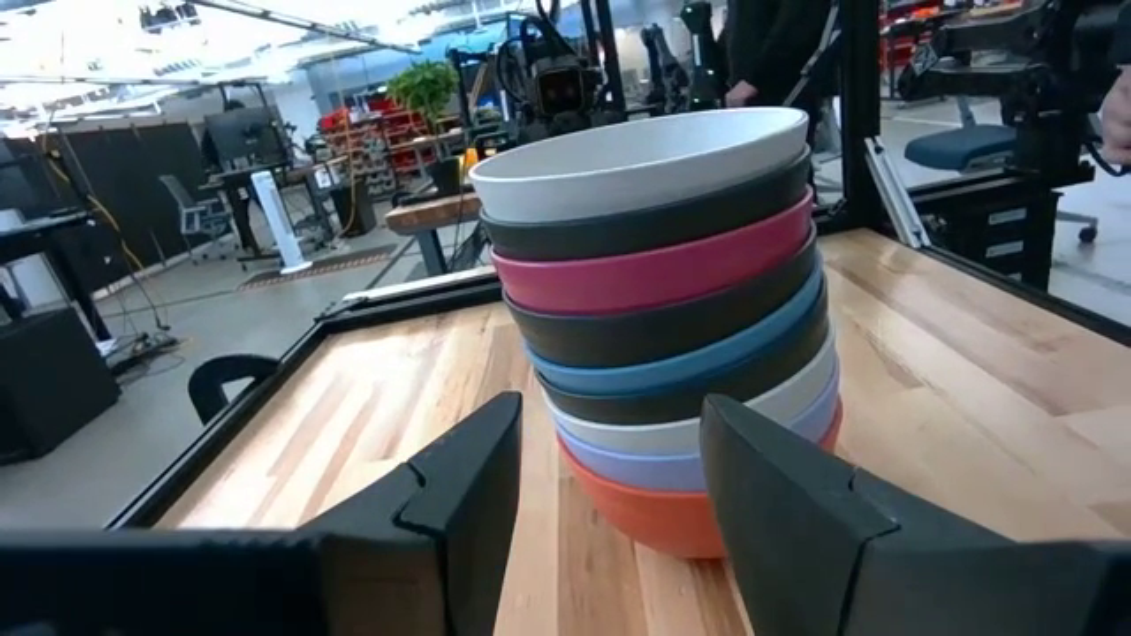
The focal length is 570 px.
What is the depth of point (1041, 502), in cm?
29.2
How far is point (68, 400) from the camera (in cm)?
292.0
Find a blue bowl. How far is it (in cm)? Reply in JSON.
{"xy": [614, 380], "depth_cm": 23.7}
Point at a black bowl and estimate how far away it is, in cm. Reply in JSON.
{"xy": [649, 228], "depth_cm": 20.2}
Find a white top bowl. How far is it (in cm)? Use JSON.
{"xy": [674, 165], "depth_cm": 19.3}
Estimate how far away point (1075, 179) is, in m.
0.729
